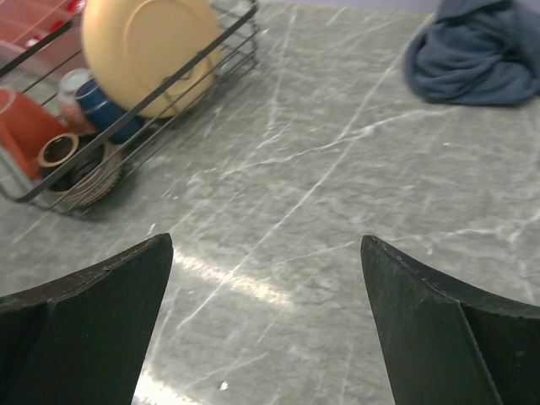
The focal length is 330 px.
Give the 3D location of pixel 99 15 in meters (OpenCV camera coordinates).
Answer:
(-0.204, -0.214, 0.378)

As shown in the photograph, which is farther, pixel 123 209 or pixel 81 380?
pixel 123 209

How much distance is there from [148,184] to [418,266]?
44.2 cm

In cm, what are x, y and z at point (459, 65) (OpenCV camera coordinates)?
(24.7, -18.3, 44.4)

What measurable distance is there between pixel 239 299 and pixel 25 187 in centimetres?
40.3

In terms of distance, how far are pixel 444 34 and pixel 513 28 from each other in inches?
3.27

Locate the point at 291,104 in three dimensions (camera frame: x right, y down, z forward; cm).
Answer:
(2.3, -14.8, 50.7)

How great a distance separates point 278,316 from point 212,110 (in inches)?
13.18

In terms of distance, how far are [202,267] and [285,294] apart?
108 millimetres

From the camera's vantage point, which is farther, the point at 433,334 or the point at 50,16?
the point at 50,16

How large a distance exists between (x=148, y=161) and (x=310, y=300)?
1.039 feet

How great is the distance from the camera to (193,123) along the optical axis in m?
0.522

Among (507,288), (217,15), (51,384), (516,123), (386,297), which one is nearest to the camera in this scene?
(51,384)

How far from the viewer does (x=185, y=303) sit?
0.387m

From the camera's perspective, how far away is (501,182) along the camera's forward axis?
39.3cm

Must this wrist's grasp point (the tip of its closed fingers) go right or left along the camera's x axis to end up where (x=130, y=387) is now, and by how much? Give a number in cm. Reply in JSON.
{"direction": "left", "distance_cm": 4.4}

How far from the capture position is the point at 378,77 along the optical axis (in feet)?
1.656

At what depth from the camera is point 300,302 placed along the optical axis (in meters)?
0.366

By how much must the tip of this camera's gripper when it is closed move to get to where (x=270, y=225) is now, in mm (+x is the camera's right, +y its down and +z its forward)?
(-2, 12, 267)

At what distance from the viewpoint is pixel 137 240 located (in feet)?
1.436

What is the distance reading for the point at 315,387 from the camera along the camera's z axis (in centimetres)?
32.4

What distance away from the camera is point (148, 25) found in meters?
0.409

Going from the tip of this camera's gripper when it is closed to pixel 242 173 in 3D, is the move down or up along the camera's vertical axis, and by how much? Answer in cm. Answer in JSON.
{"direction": "up", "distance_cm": 5.7}

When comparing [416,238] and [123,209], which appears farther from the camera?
[123,209]

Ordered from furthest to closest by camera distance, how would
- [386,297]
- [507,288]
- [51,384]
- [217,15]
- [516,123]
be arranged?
[217,15], [516,123], [507,288], [386,297], [51,384]

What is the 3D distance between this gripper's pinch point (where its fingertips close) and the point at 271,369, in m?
0.244

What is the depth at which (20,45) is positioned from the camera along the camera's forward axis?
61.3cm
